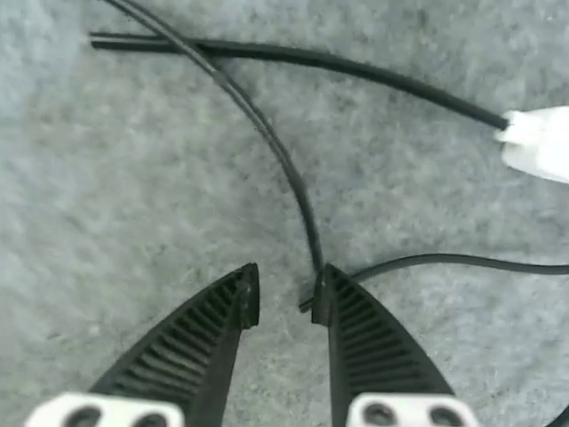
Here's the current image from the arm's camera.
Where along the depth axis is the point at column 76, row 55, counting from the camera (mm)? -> Depth: 114 millimeters.
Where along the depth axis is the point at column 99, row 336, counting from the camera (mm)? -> Depth: 134 millimeters.
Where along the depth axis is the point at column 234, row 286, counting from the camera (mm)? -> Depth: 119 millimeters.
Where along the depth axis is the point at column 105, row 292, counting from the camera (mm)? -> Depth: 131 millimeters.
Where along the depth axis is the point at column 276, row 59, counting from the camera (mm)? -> Depth: 119 millimeters.
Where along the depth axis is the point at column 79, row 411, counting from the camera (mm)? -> Depth: 72 millimeters.
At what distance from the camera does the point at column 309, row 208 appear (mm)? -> 131 millimeters or so.
